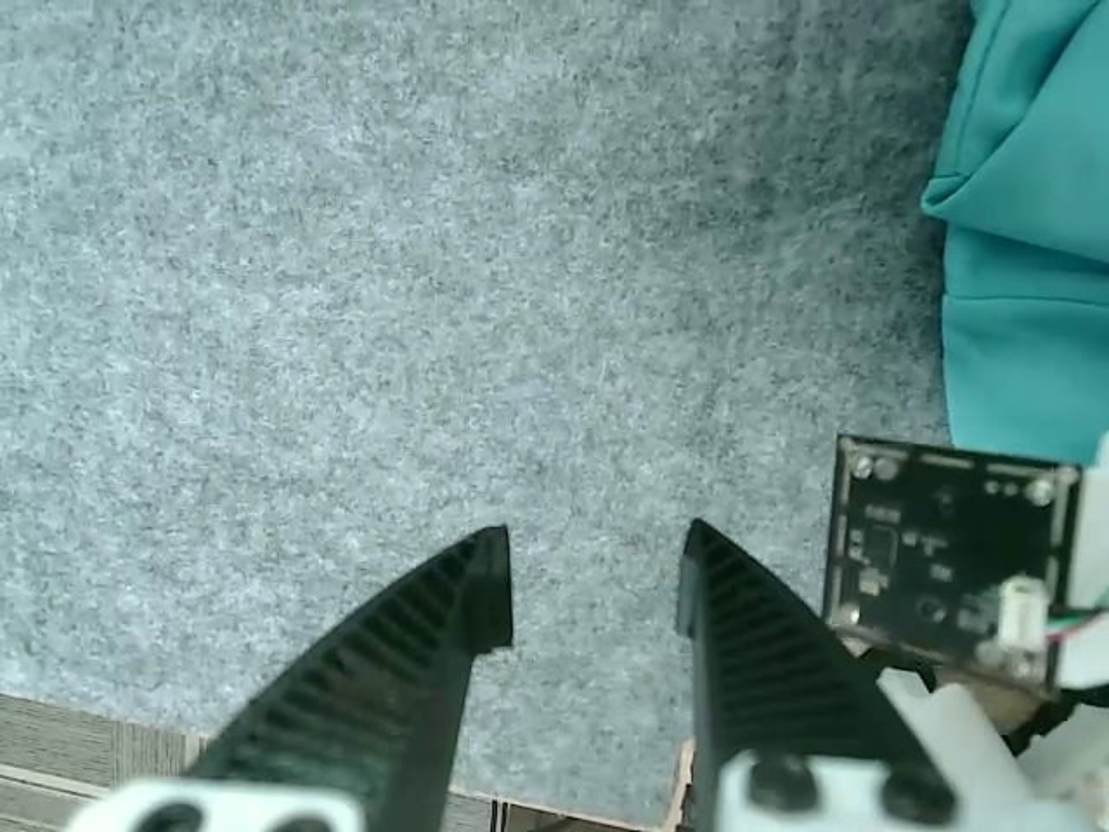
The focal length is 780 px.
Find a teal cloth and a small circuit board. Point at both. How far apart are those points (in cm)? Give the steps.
Teal cloth: pixel (1018, 189), depth ≈ 16.7 cm
Small circuit board: pixel (948, 541), depth ≈ 12.6 cm
Offset across the image ≈ 7.7 cm
Depth offset = 16.7 - 12.6 = 4.1 cm
Total distance = sqrt(offset across the image^2 + depth offset^2) = sqrt(7.7^2 + 4.1^2) = 8.7 cm
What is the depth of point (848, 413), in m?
0.209
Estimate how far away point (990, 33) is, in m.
0.159
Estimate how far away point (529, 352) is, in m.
0.216
